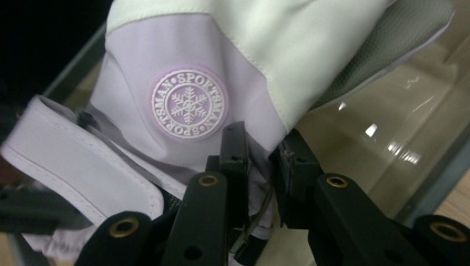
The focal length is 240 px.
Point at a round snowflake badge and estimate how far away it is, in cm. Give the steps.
Position in the image: (190, 102)
Endpoints: (151, 103), (225, 103)
Apparent size = 225 - 151 = 74 px
True size ≈ 2.5 cm
Depth = focal length × true size / apparent size = 240 × 2.5 / 74 = 8.1 cm
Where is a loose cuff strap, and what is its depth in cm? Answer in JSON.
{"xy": [83, 171], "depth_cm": 9.4}
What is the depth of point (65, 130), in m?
0.098
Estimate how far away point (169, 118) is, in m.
0.082
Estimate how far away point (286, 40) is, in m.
0.076
